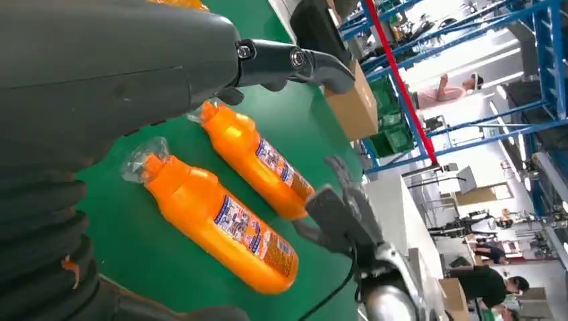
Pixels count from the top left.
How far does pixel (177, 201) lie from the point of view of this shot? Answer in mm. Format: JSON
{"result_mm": 319}
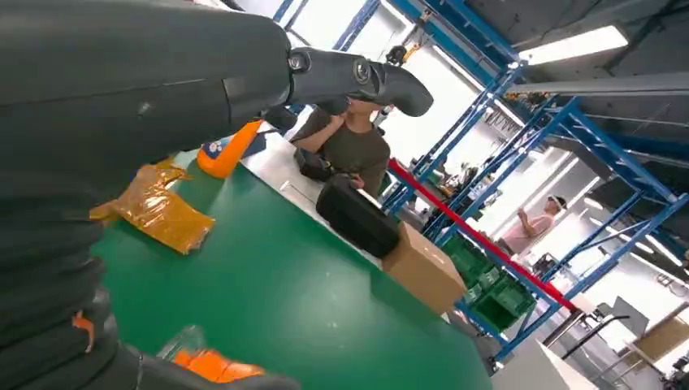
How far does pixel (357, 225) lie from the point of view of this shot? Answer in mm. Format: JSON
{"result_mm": 959}
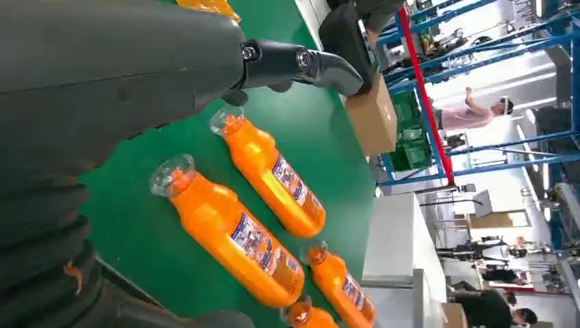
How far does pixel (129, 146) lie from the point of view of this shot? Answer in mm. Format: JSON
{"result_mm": 338}
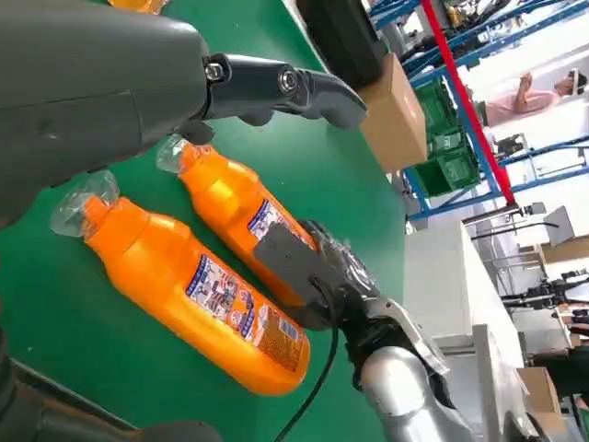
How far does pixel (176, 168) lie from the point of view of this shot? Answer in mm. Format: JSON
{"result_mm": 402}
